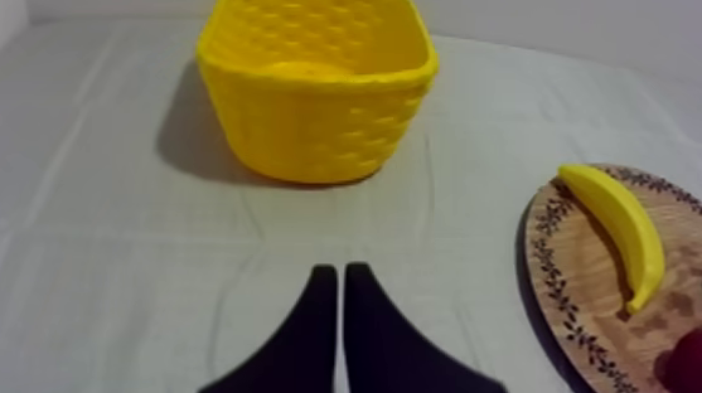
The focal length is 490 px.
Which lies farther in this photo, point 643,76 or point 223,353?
point 643,76

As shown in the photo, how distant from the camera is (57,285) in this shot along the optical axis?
30.7 cm

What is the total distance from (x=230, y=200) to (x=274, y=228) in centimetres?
4.9

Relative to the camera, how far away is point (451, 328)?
1.084 feet

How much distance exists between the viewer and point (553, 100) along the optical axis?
23.63 inches

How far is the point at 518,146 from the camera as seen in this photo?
50.9 cm

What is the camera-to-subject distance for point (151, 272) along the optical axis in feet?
1.088

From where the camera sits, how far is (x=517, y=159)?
493 millimetres

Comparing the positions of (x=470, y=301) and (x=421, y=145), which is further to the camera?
(x=421, y=145)

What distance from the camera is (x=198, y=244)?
0.358m

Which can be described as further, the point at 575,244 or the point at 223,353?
the point at 575,244

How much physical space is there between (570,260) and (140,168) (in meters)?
0.385

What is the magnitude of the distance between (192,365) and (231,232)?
11.9cm

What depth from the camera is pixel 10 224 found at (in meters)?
0.339

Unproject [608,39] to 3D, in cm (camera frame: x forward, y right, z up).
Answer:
(69.4, 42.7, 25.7)

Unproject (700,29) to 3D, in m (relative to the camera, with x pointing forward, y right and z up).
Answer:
(0.679, 0.639, 0.300)

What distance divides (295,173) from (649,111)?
0.564 m

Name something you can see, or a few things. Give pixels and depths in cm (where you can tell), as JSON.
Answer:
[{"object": "basket", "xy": [314, 72]}, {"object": "board", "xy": [567, 292], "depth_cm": 35.3}, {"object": "banana", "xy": [620, 224], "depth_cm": 39.1}]
